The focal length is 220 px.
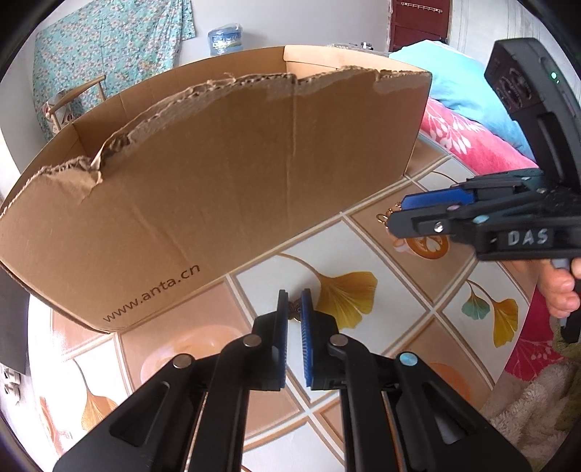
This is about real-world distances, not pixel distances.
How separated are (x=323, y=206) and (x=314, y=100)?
7.6 centimetres

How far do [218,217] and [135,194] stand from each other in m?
0.04

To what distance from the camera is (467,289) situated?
121 mm

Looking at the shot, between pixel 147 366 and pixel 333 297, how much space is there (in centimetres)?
12.3

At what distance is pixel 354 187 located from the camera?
15.3 centimetres

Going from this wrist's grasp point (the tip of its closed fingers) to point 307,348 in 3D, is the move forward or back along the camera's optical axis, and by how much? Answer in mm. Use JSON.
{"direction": "back", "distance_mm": 55}

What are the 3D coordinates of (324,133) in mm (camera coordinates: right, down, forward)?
(17, -55, 100)

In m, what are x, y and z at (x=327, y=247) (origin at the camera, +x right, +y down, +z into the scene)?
(0.025, 0.002, 0.148)

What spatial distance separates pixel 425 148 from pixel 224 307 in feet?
0.92

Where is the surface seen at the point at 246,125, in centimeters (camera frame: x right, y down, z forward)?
(-1.7, -4.5, 7.4)

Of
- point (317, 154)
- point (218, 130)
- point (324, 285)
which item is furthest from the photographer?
point (324, 285)

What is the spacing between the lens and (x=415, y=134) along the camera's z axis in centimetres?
14.9

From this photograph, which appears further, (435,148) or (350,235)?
(435,148)

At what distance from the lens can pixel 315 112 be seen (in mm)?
87

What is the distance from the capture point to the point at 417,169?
0.662 feet

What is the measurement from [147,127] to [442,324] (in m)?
0.17

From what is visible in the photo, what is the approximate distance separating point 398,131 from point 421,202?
55mm

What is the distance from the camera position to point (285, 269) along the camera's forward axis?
0.14m

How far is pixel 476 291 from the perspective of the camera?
0.393 ft

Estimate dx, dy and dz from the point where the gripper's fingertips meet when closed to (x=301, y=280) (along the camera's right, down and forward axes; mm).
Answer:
(7, -13, 4)

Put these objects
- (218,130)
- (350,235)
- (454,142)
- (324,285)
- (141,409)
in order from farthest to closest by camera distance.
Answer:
1. (454,142)
2. (350,235)
3. (324,285)
4. (218,130)
5. (141,409)

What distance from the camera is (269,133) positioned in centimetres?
8.3

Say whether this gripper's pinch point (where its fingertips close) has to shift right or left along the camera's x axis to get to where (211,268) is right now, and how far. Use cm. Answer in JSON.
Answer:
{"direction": "left", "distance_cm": 4.6}

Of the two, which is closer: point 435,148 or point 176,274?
point 176,274

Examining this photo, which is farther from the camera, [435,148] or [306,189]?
[435,148]

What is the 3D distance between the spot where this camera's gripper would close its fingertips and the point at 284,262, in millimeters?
27

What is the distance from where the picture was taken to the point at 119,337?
0.356 feet
